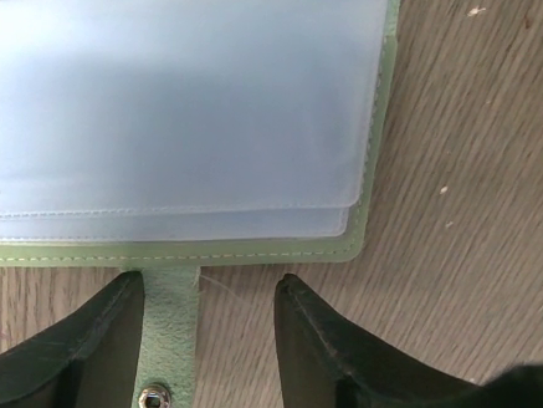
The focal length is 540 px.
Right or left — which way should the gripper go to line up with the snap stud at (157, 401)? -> left
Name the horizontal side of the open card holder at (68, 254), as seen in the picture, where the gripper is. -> right
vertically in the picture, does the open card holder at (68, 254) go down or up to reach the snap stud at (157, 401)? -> down
